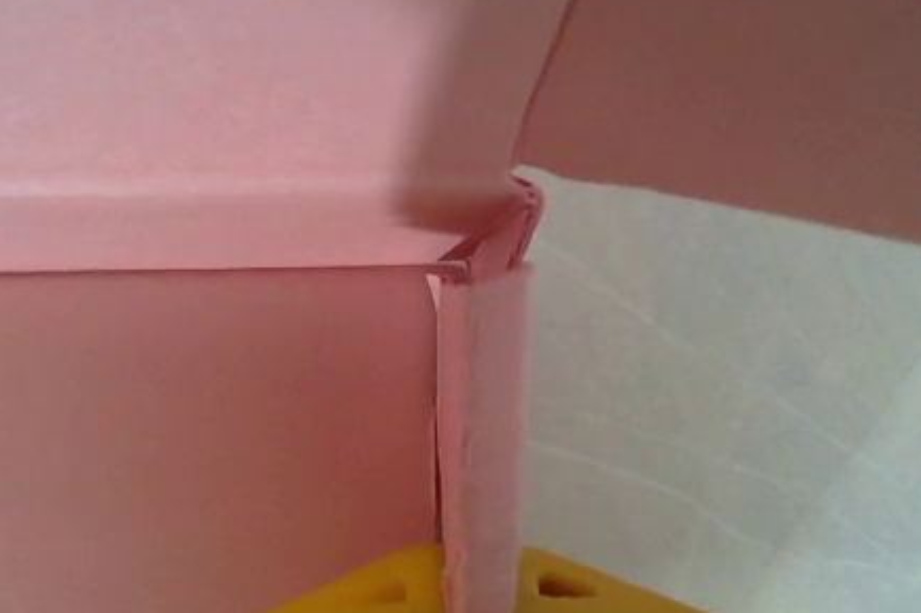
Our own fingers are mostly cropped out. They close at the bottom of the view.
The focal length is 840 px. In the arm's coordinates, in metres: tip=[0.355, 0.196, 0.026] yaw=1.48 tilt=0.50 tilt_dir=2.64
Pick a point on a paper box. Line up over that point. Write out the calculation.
Paper box: pixel (177, 56)
Going straight down, the gripper lands at: (474, 594)
Gap right in the picture: about -0.032 m
Gap up in the picture: about 0.062 m
Picture right, in the arm's axes = (cos(yaw), sin(yaw)) = (cos(1.48), sin(1.48)) = (0.091, 0.996)
Picture up, in the arm's axes = (-sin(yaw), cos(yaw)) = (-0.996, 0.091)
Move = gap right * picture right + gap up * picture up = -0.032 * (0.091, 0.996) + 0.062 * (-0.996, 0.091) = (-0.065, -0.026) m
Goal = tip + move = (0.355, 0.196) + (-0.065, -0.026) = (0.290, 0.170) m
Distance to move = sqrt((-0.065)^2 + (-0.026)^2) = 0.070 m
Already lined up (within 0.02 m)? 0.070 >= 0.02, so no
